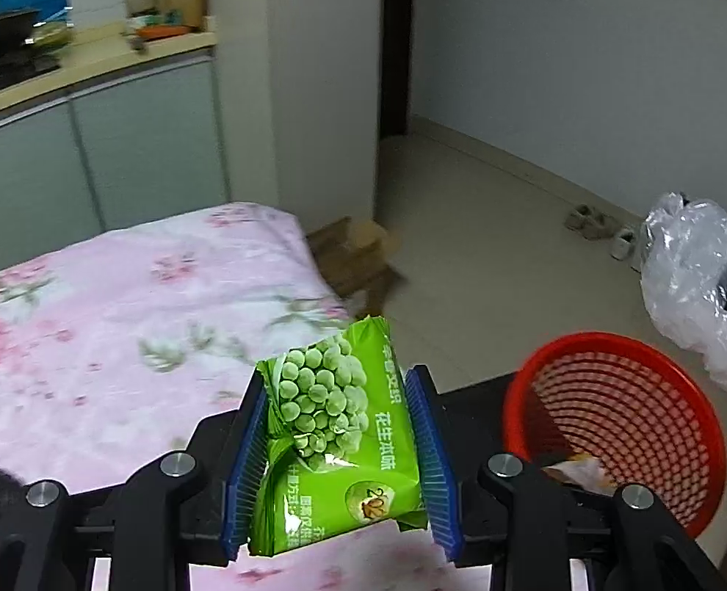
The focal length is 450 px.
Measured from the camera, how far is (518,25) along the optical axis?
5.535 feet

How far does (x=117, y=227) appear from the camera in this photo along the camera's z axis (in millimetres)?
1069

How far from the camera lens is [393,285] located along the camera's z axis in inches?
56.84

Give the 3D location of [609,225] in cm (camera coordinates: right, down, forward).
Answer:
(102.3, -27.4, 166.7)

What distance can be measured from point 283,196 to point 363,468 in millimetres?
1027

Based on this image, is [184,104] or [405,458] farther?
[184,104]

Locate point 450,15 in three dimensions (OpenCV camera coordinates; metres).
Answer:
(0.453, -1.373, 1.906)

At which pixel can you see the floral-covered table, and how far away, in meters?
[44,341], 0.304 meters

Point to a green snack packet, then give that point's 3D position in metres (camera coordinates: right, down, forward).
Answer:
[338,444], at (-0.005, 0.034, 0.099)

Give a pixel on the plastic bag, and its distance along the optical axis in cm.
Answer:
[720,290], 11.3 cm

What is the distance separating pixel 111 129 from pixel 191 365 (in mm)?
899

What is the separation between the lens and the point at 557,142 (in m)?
1.867

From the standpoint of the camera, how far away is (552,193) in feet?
6.479

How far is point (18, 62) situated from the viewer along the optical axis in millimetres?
843

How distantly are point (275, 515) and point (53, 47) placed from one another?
5.157ft

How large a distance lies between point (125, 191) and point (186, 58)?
37.8cm

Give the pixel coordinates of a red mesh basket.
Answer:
(624,422)

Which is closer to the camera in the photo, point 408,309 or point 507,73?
point 408,309

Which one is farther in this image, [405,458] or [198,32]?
[198,32]

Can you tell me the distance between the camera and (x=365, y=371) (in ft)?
0.348

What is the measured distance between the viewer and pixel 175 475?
0.237ft
